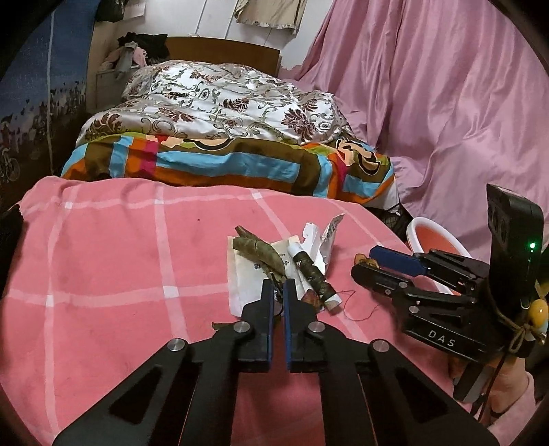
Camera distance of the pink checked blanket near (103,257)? 116 millimeters
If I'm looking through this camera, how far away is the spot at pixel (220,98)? 722 millimeters
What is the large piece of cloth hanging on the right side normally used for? It looks like a curtain, which is normally used to cover a window or doorway.
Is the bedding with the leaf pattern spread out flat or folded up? It is folded up in a pile.
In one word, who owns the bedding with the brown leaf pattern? Unknown
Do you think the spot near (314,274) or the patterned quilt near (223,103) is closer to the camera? The spot near (314,274)
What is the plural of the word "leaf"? Leaves
